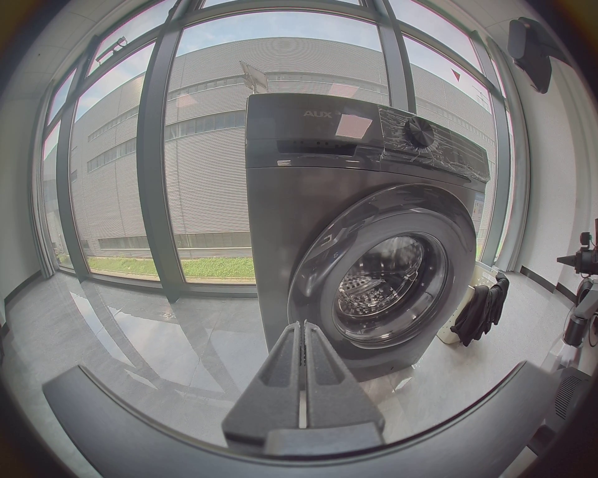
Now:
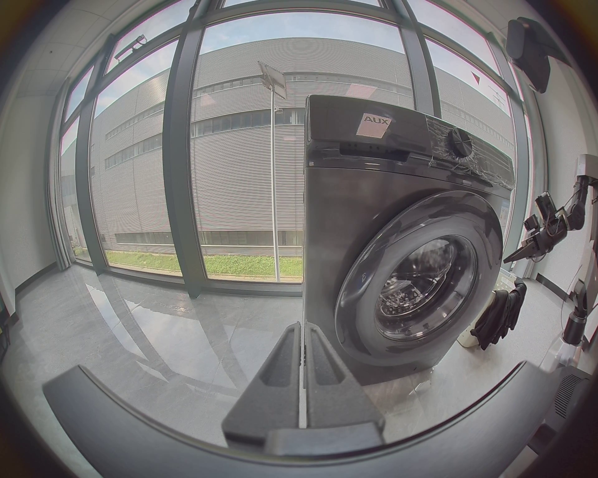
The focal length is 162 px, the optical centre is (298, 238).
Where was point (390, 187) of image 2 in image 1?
[340, 182]
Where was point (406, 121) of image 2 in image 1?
[358, 113]
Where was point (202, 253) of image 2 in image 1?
[181, 256]
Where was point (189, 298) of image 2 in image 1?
[168, 303]
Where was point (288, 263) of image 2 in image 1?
hidden
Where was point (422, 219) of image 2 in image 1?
[375, 215]
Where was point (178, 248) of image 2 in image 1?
[154, 252]
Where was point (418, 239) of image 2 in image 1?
[375, 236]
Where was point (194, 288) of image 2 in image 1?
[172, 293]
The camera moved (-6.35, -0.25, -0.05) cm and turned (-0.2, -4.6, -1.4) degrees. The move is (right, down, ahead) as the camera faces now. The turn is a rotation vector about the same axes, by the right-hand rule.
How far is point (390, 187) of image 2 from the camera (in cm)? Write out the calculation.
Same point in image 1: (340, 182)
Lens distortion: too large to triangulate
Depth: about 23.4 cm
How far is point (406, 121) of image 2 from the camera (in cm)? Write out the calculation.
Same point in image 1: (358, 113)
Lens distortion: too large to triangulate
Depth: about 19.7 cm
